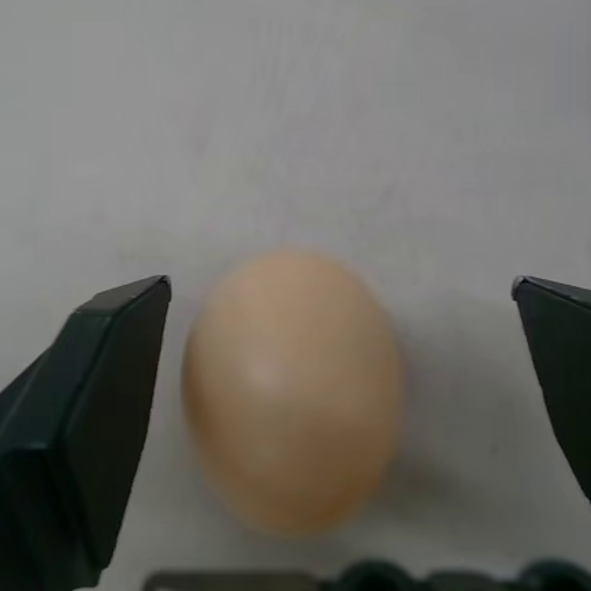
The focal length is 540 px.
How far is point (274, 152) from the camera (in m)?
0.144
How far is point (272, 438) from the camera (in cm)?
8.2
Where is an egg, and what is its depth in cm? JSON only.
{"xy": [293, 364], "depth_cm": 8.2}
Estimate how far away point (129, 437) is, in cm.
7.9
